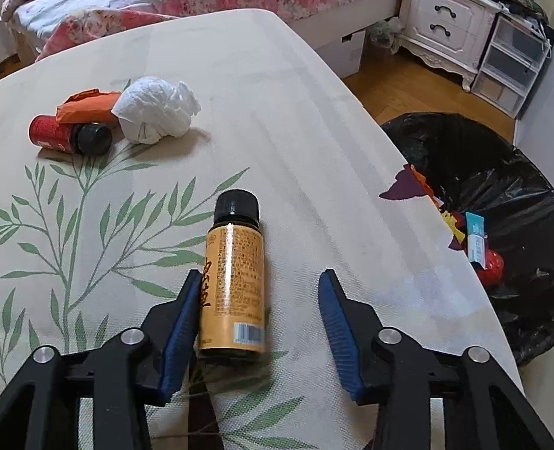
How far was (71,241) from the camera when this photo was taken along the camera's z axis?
0.136 m

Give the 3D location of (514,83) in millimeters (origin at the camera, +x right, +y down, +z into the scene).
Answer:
(1312, -729, 1173)

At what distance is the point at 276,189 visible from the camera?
6.16 inches

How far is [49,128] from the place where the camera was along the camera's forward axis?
156 mm

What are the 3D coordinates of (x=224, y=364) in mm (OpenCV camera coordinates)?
(-20, 54, 110)

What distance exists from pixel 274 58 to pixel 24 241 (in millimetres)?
231

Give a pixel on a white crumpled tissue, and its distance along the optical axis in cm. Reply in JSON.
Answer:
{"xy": [157, 116], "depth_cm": 15.6}

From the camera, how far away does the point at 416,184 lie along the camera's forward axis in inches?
6.32

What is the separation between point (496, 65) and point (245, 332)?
1845 millimetres

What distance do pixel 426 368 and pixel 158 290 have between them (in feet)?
0.352

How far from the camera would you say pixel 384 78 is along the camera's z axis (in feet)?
4.470

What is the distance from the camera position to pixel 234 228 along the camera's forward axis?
118 mm

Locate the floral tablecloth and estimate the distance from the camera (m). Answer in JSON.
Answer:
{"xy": [272, 90], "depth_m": 0.205}

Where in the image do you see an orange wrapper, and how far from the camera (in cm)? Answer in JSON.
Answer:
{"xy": [90, 106], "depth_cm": 15.8}

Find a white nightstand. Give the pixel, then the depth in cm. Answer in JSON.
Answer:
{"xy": [447, 15], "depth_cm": 114.5}

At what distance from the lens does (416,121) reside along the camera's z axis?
0.312 meters

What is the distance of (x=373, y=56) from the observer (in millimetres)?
1450

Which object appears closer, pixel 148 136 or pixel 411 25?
pixel 148 136

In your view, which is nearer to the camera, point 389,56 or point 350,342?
point 350,342

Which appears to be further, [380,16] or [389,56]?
[389,56]

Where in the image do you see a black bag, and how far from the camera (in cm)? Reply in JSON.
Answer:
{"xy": [512, 180], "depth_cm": 28.9}

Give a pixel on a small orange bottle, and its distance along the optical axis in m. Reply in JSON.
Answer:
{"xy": [233, 274], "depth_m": 0.107}

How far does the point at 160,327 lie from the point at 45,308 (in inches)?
3.35
